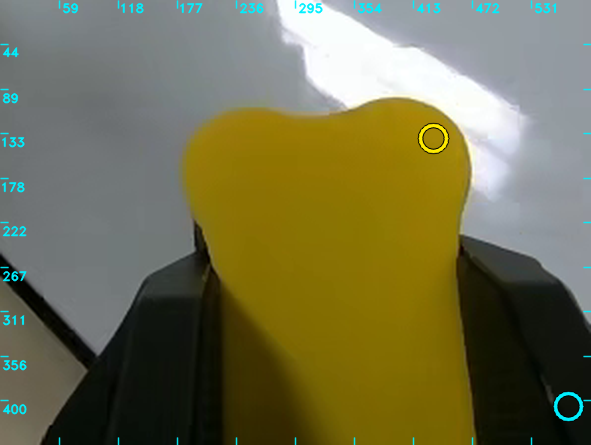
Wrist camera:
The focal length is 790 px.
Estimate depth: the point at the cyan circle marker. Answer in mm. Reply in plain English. Roughly 67 millimeters from the viewpoint.
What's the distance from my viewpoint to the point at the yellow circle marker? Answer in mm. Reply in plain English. It's roughly 98 millimeters from the lens.
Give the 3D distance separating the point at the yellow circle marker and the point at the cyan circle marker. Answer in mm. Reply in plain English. They're about 41 millimeters apart.
